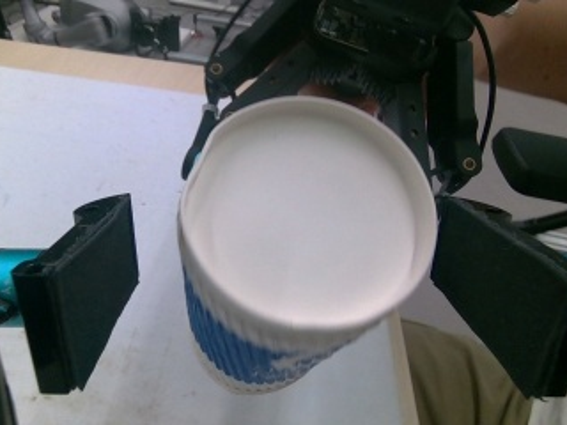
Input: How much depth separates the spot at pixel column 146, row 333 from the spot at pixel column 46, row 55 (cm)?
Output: about 25.7 cm
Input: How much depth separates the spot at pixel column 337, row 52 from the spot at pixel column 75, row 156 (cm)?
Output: about 18.1 cm
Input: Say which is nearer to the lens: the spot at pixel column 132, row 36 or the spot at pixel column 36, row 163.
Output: the spot at pixel column 36, row 163
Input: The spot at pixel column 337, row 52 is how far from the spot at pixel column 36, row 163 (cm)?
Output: about 29.5 cm
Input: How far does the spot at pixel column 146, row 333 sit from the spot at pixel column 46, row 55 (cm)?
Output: about 45.2 cm
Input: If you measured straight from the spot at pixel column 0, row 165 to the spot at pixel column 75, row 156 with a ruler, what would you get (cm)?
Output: about 6.2 cm
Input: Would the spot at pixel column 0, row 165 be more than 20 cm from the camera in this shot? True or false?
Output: true
